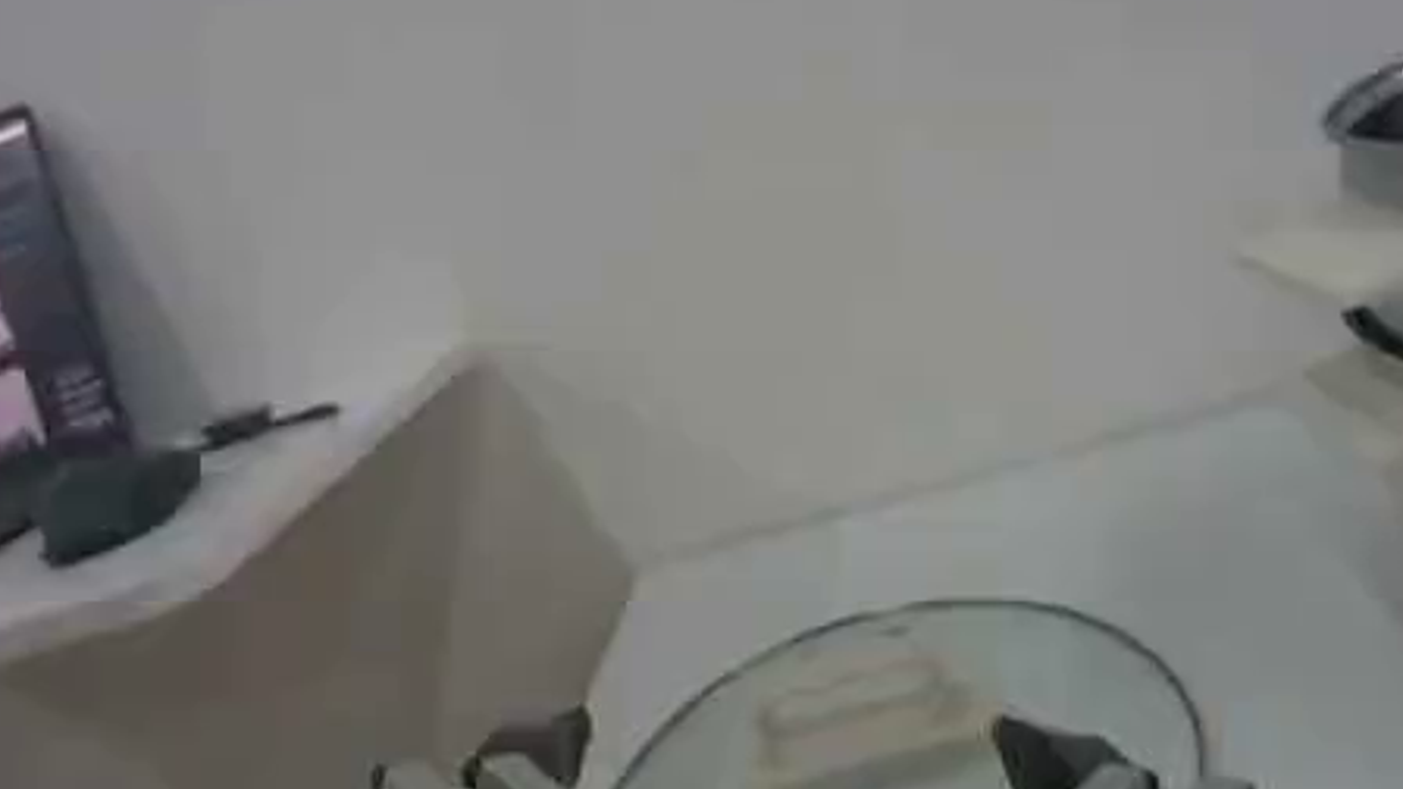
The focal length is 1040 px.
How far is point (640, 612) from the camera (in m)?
0.739
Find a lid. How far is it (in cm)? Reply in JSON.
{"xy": [831, 737], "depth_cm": 46.3}
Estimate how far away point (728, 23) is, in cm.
64.5
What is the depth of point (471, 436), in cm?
77.8
